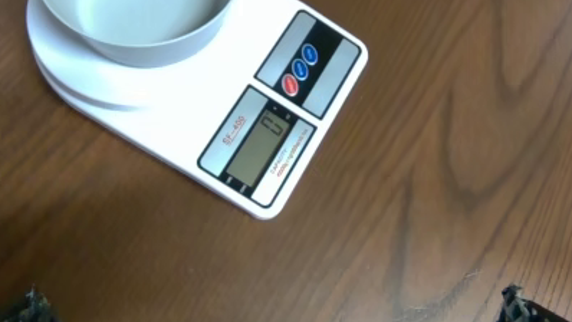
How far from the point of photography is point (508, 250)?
0.329 metres

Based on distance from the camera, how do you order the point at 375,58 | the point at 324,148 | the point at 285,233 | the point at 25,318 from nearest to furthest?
1. the point at 25,318
2. the point at 285,233
3. the point at 324,148
4. the point at 375,58

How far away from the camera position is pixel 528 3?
1.314 ft

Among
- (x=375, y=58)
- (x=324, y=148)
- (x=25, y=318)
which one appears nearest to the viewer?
(x=25, y=318)

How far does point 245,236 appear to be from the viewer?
30.9 cm

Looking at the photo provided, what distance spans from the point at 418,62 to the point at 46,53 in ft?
0.876

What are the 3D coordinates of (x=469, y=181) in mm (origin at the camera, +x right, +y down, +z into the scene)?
(134, 15, 342)

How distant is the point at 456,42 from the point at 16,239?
0.351 m

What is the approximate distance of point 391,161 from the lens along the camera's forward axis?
0.339 meters

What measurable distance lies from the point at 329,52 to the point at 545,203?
19.4 centimetres

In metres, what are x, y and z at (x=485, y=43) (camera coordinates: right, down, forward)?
(0.163, -0.096, 0.381)

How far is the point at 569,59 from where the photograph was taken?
0.387m

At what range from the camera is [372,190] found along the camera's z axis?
330 mm

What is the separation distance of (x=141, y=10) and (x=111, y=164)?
0.342ft

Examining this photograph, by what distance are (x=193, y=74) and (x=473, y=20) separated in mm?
239

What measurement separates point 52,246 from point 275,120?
6.47 inches

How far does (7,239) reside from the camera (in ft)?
0.952

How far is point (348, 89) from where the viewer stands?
338 millimetres

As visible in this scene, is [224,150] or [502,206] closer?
[224,150]

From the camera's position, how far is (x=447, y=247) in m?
0.324

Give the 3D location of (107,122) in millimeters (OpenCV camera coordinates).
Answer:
(-116, -25, 301)

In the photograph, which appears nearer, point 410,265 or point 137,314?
point 137,314

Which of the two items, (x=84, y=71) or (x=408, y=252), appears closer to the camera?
(x=84, y=71)
